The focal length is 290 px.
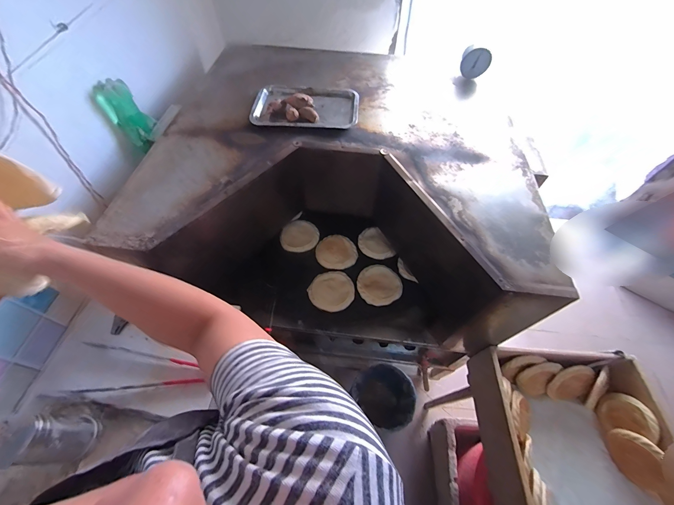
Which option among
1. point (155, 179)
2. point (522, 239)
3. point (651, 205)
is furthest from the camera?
point (651, 205)

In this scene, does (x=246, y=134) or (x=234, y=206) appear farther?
(x=246, y=134)

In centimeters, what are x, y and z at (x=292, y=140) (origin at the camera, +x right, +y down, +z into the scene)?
(-12.0, -30.6, 79.9)

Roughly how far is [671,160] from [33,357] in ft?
9.267

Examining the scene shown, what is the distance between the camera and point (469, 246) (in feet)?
2.037

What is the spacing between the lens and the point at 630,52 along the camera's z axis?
172.0 centimetres

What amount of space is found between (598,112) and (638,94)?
24.4cm

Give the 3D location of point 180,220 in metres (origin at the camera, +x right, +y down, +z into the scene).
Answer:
(-0.345, -0.071, 0.642)

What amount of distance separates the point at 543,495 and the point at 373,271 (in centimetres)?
66.0

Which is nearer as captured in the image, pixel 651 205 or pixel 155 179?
pixel 155 179

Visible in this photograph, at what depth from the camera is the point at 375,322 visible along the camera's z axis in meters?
0.913

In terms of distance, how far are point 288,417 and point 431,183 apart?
65.2cm

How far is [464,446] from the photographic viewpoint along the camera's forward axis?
109.3cm

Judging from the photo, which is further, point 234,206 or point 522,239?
point 234,206

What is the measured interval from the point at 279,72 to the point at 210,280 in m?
0.791

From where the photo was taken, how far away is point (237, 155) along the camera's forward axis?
0.773 meters

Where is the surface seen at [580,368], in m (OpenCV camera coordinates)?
(0.716, 0.341, 0.857)

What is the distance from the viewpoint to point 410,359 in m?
1.126

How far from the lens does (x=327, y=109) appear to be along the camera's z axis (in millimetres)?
902

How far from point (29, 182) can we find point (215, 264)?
16.93 inches

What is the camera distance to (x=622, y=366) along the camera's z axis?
89.2cm

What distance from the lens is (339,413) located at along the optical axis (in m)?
0.204

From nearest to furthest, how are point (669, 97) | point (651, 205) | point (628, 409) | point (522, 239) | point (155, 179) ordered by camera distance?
point (522, 239) < point (155, 179) < point (628, 409) < point (669, 97) < point (651, 205)
